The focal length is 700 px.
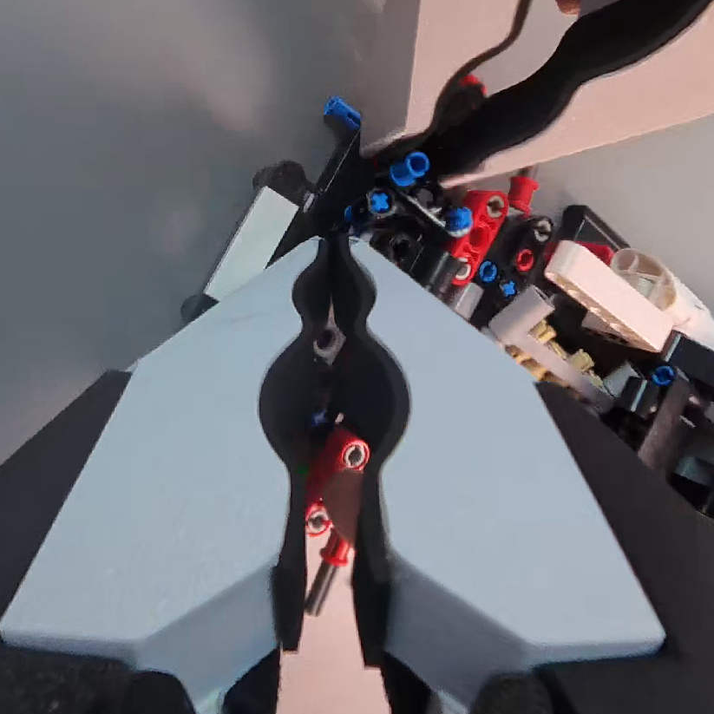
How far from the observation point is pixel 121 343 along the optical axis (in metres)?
0.151

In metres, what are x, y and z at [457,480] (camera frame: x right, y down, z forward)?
(0.012, 0.014, 0.081)

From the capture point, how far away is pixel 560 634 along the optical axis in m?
0.067

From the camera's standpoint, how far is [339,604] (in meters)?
0.199

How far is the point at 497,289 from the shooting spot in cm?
16.5

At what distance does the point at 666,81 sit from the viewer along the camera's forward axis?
11.3 cm

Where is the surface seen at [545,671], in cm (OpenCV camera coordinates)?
(1.7, 2.7, 6.4)

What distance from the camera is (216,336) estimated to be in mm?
103

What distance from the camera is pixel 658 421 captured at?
0.546 ft

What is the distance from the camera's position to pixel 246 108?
0.152 m

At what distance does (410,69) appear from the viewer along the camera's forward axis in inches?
4.69

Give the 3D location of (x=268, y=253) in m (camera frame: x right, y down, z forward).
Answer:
(-0.019, -0.024, 0.153)
